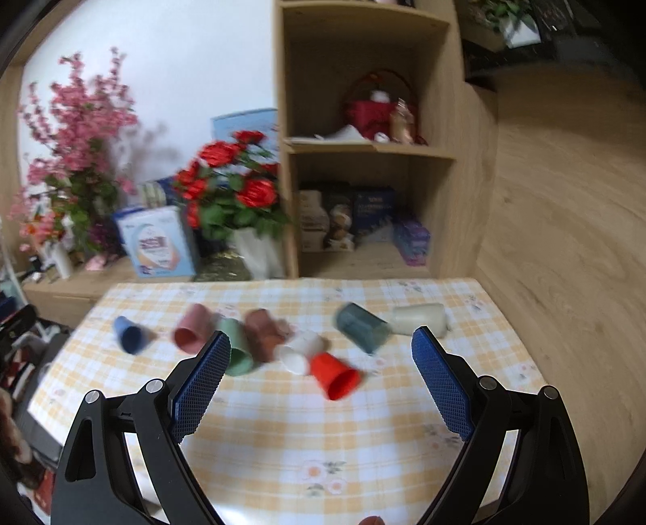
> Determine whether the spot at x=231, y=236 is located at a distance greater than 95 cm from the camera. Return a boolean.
False
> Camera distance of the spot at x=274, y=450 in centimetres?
29.1 cm
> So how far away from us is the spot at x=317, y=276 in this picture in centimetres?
73.9 cm
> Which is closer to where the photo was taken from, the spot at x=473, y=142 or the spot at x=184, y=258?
The spot at x=473, y=142
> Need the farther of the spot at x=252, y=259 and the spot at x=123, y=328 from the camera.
The spot at x=252, y=259
